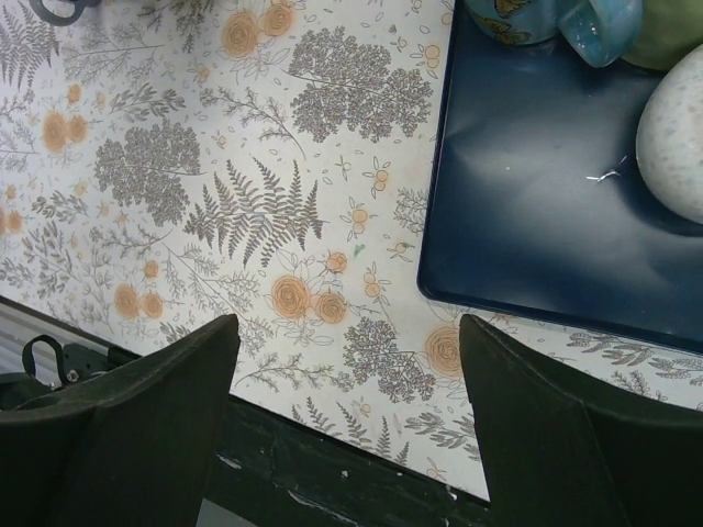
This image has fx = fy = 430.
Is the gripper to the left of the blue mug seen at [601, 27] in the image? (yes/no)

yes

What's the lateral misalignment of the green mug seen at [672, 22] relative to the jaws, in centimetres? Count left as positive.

-15.4

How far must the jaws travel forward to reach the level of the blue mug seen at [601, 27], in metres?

0.139

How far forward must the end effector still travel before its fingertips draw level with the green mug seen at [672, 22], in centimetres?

14.0

